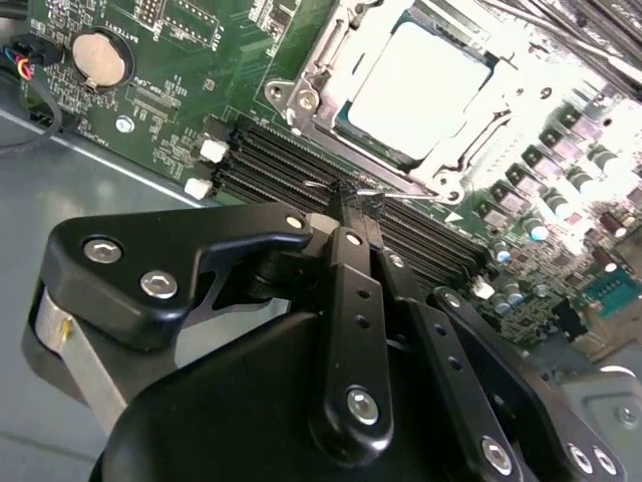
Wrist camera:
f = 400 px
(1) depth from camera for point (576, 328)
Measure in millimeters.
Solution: Roughly 210 mm
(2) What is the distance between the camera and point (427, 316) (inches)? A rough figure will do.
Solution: Roughly 4 in
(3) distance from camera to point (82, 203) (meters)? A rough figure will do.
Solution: Roughly 0.16 m
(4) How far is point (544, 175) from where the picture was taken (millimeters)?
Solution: Roughly 173 mm
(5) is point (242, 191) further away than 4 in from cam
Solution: Yes
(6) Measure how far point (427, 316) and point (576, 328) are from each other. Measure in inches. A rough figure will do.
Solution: Roughly 6 in
